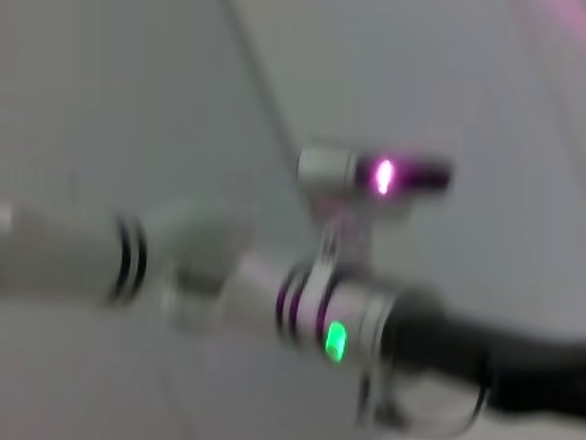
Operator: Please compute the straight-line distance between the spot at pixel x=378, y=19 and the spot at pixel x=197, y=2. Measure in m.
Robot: 0.426 m.
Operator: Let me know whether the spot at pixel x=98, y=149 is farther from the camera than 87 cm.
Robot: Yes.
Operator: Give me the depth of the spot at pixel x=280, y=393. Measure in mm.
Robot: 1359 mm.
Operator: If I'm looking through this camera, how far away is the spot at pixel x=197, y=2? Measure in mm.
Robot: 1262 mm.
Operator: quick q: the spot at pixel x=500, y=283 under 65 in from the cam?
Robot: Yes.
